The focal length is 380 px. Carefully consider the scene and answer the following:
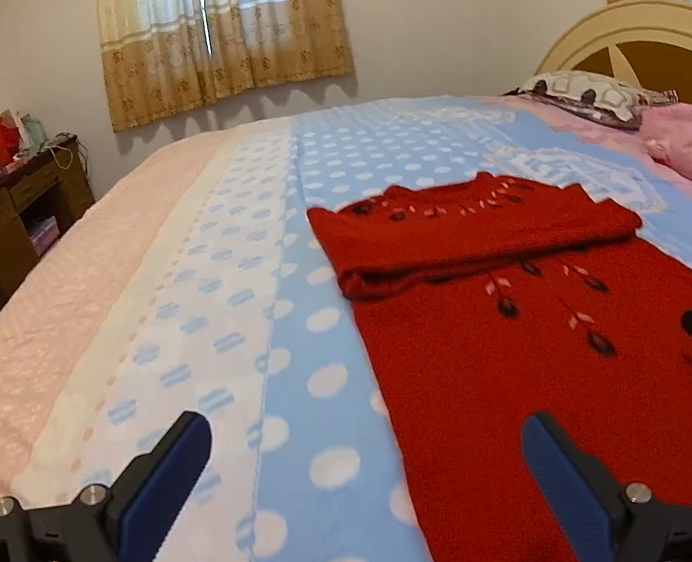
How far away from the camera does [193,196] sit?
2.239 ft

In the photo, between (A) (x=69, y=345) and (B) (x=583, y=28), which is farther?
(B) (x=583, y=28)

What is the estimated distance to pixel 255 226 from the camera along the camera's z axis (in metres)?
0.523

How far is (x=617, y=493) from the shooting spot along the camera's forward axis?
5.6cm

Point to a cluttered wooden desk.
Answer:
(8, 220)

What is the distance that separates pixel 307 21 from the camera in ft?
5.806

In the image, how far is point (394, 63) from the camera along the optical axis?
6.601ft

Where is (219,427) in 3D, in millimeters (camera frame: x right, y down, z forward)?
(-88, 100, 233)

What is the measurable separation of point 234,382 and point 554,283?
0.946 feet

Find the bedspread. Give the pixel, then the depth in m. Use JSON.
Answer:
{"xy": [228, 318], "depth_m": 0.347}

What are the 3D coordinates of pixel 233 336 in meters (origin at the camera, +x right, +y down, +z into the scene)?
(-0.101, 0.049, 0.321)

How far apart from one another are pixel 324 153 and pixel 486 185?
1.300 feet

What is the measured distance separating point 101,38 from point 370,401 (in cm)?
254.1

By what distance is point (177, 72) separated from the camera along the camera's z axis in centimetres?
178.9

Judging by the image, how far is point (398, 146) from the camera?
0.758 m

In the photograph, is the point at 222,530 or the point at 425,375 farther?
the point at 425,375

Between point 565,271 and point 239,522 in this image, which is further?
point 565,271

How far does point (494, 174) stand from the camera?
576 millimetres

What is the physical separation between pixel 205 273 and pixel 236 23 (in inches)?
78.32

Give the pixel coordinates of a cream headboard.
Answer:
[662, 50]
